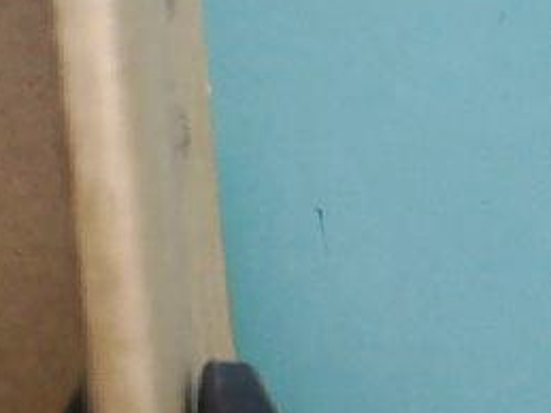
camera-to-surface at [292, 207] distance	33.3 cm.
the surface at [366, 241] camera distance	33.1 cm.
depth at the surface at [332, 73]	34.5 cm.
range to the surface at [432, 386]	32.1 cm.
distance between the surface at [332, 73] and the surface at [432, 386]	10.3 cm.
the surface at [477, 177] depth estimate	33.7 cm.
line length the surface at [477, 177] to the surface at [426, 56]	4.3 cm.
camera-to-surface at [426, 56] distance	34.7 cm.
